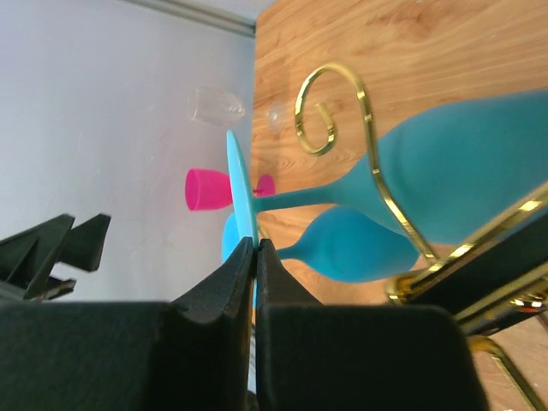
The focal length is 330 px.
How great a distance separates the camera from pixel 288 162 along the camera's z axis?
654 mm

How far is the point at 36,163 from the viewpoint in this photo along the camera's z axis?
61.1 cm

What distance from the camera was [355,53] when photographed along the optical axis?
1.644ft

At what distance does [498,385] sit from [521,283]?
0.348 metres

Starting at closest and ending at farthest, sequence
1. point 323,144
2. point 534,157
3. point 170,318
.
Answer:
1. point 170,318
2. point 534,157
3. point 323,144

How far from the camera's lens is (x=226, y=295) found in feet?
0.274

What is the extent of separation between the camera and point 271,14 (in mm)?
698

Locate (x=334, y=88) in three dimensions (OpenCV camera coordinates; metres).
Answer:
(0.102, -0.187, 0.542)

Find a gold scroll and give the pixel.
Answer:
(366, 116)

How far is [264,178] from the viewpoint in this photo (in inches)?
28.54

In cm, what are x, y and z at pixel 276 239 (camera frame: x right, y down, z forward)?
(1.0, 7.5, 69.3)

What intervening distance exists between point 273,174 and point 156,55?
35.8 centimetres

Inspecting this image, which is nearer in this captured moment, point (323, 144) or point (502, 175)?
point (502, 175)

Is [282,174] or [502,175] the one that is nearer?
[502,175]

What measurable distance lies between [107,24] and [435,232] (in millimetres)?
735

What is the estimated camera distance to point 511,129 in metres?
0.143

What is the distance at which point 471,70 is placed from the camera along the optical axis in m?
0.361

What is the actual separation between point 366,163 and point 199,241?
67.7 centimetres
